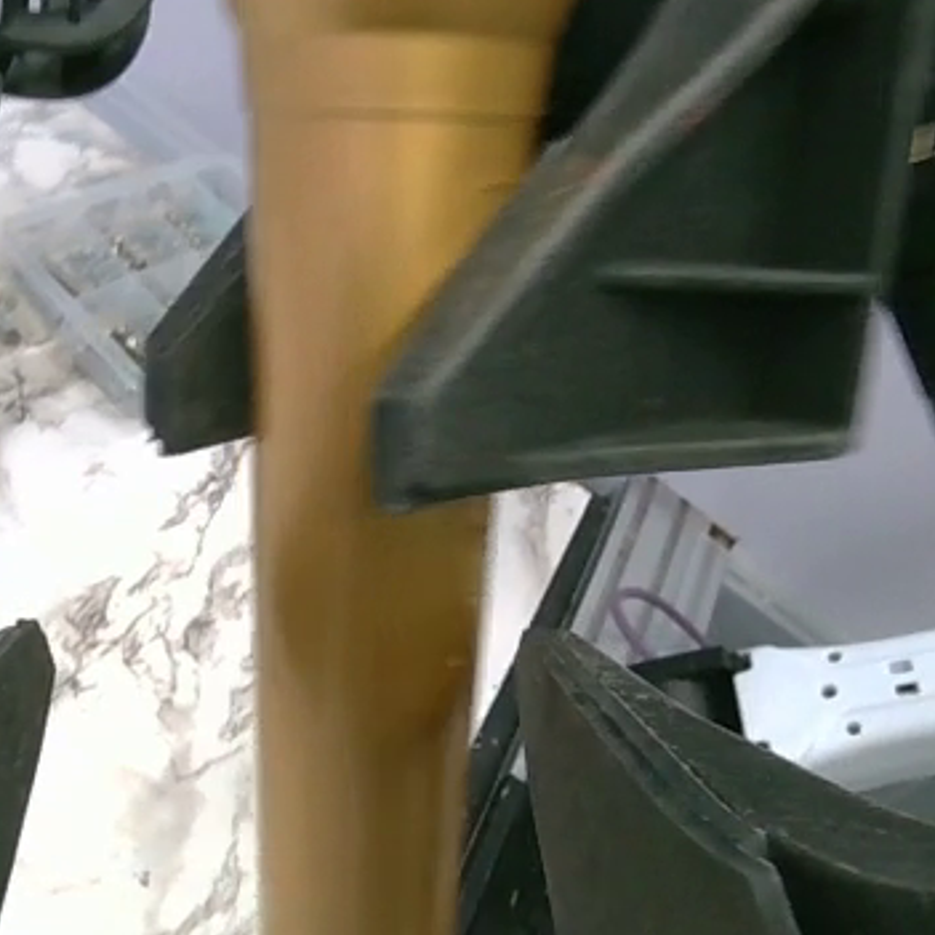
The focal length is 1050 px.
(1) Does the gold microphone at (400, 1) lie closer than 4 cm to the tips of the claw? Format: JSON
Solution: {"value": false}
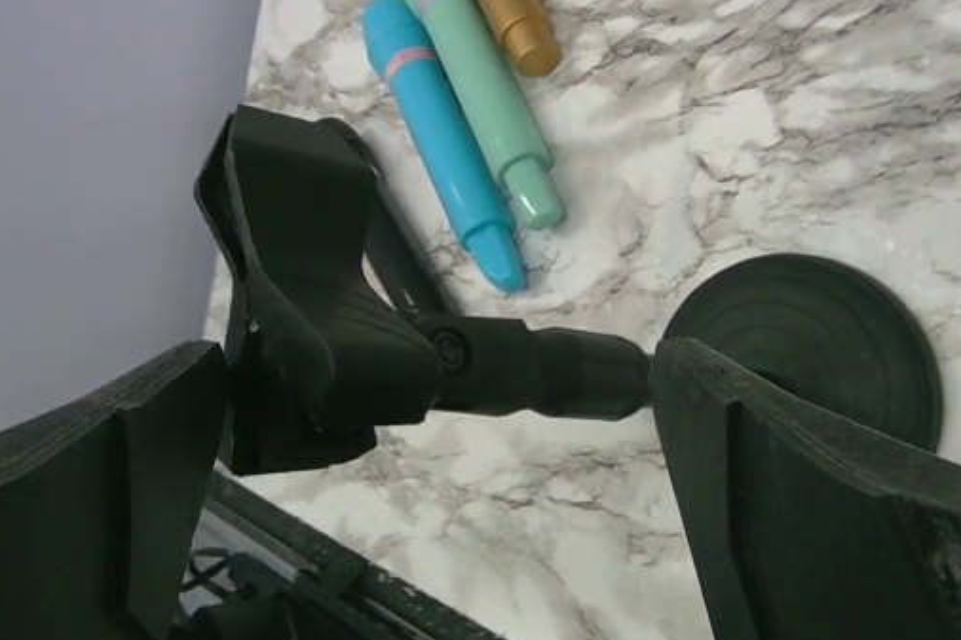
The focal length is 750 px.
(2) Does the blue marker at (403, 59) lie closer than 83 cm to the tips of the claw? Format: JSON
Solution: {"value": true}
